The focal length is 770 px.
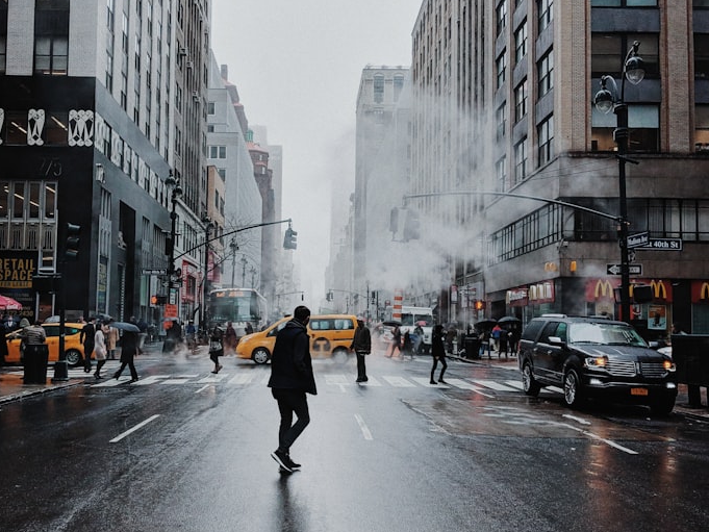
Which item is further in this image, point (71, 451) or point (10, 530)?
point (71, 451)

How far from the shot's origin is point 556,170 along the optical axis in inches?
1519

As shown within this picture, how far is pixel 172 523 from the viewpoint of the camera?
613cm

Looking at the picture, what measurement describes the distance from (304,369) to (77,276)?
30037 millimetres

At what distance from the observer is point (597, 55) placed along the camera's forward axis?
128 ft

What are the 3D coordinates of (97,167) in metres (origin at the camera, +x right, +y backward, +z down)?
(-12.45, -36.49, -4.79)

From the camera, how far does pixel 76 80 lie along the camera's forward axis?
118 feet

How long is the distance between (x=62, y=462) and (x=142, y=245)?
40323 millimetres

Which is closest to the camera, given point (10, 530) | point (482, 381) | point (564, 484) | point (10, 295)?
point (10, 530)

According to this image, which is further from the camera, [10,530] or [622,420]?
[622,420]

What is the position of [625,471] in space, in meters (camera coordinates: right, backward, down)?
(3.10, -9.16, 2.36)

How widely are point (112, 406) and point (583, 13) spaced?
3253 cm

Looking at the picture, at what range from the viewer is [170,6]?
56.0 m

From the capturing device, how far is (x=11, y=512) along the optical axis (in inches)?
252

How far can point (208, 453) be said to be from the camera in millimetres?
9472

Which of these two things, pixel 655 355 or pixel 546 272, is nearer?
pixel 655 355

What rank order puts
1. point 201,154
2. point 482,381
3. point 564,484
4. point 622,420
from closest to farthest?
point 564,484
point 622,420
point 482,381
point 201,154

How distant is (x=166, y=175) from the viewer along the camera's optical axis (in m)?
54.8

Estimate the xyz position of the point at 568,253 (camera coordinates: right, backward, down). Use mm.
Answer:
(10238, -37910, -601)

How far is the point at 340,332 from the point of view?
3057cm

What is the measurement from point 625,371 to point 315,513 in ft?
34.4

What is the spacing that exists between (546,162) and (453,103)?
1201 inches

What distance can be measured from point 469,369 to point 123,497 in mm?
24333
